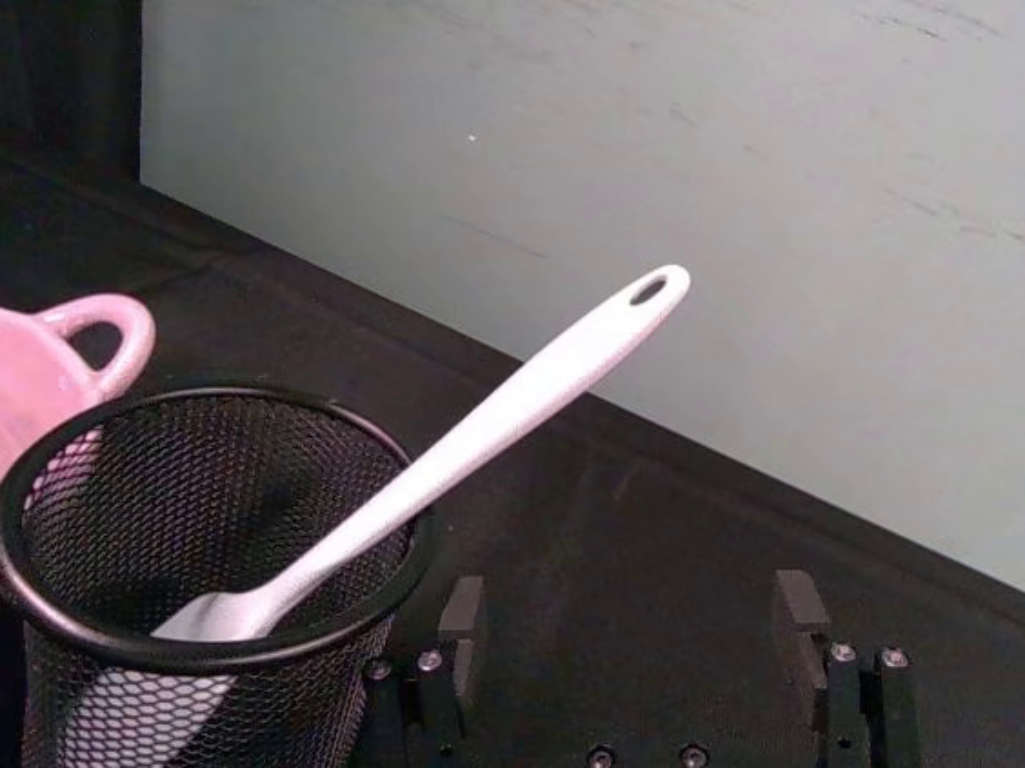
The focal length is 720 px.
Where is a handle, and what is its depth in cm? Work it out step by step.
Location: (575, 360)
Edge pixels: (268, 605), (685, 272)
Size in the image = sqrt((685 - 268)**2 + (605 - 272)**2) = 534 px
Actual size ~ 13.2 cm
Depth = focal length * actual size / size in the image = 720 * 13.2 / 534 = 17.8 cm
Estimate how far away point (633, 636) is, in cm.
30.3
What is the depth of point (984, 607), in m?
0.37
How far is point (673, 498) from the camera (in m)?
0.38
